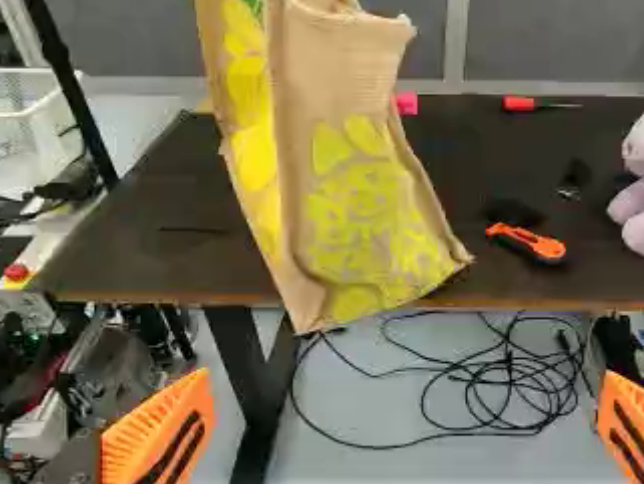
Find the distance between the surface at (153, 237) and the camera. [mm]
Approx. 664 mm.
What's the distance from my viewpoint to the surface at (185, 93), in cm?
Approx. 120.9 cm.
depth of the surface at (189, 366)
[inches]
Approx. 49.7 in.
